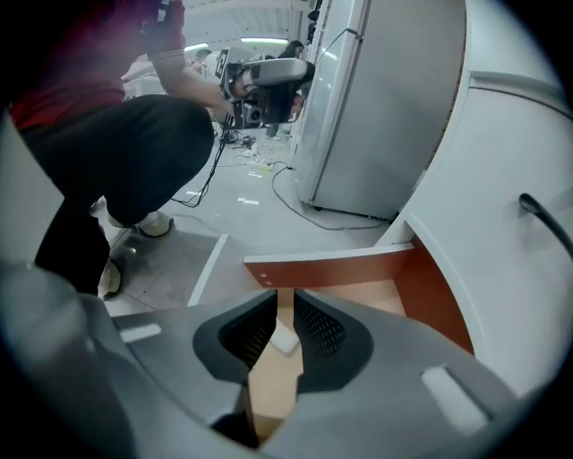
Q1. What's the straight distance from the grey cabinet @ 384,117 over to point 204,311?
A1. 63.3 centimetres

Q2. Compute the norm of the vector from point 256,217 to point 375,190.
A2. 53.1 centimetres

Q3. Please report the distance between the lens and the grey cabinet @ 384,117.
A3. 33.1 centimetres

